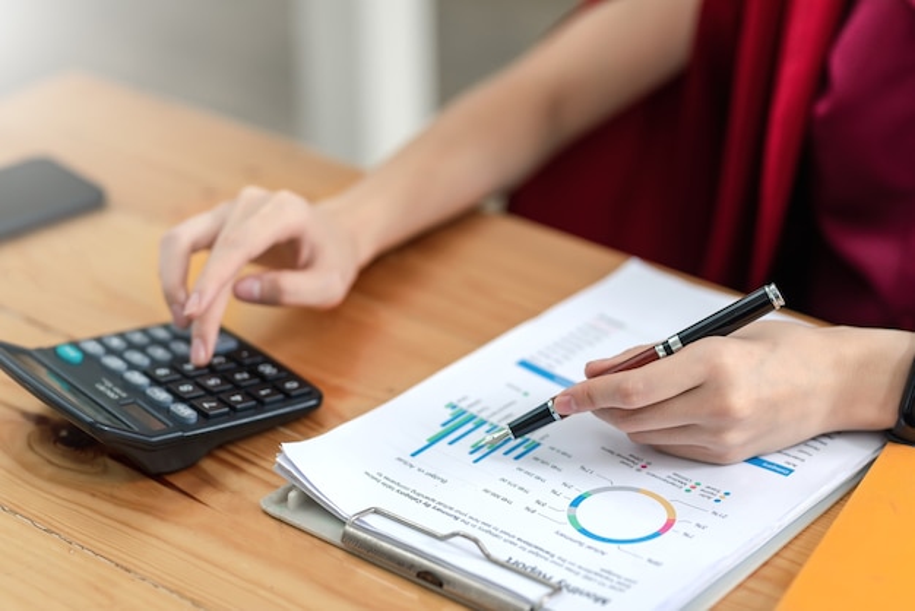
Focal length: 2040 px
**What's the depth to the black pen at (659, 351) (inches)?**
around 32.8 inches

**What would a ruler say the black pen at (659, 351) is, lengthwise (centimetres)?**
around 13.5 centimetres

